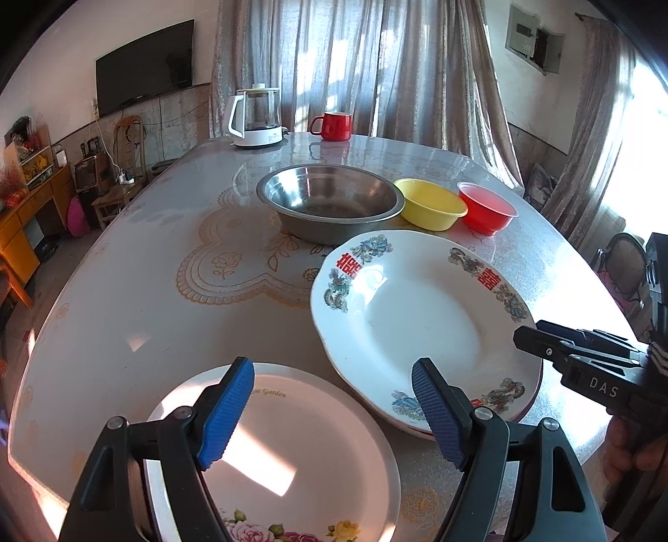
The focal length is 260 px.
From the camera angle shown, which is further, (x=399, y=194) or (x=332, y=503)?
(x=399, y=194)

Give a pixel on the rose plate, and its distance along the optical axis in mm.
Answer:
[292, 450], 136 mm

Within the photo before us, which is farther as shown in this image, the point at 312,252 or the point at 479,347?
the point at 312,252

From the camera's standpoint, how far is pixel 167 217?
0.32 meters

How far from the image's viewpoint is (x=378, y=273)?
228 mm

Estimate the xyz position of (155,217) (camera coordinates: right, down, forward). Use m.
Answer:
(-0.278, -0.116, 0.320)

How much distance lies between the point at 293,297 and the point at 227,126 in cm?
51.6

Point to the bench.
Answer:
[125, 316]

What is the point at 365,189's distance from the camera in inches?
12.93

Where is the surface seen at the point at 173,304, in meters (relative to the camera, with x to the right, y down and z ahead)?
(-0.152, 0.013, 0.212)

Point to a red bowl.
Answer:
[486, 206]

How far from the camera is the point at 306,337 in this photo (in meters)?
0.20

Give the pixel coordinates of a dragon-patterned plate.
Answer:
[422, 329]

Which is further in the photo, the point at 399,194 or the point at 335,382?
the point at 399,194

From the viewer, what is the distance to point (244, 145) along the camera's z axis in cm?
55.4

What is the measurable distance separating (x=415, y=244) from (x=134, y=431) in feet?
0.85

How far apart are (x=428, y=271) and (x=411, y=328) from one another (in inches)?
2.76

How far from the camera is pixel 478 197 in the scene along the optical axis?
38.9 centimetres

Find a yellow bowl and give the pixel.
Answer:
(430, 204)

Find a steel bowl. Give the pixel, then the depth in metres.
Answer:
(329, 202), 0.334 metres

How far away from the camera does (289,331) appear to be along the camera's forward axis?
20.6 cm

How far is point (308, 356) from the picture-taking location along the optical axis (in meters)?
0.19

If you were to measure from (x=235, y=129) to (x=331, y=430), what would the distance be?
26.07 inches
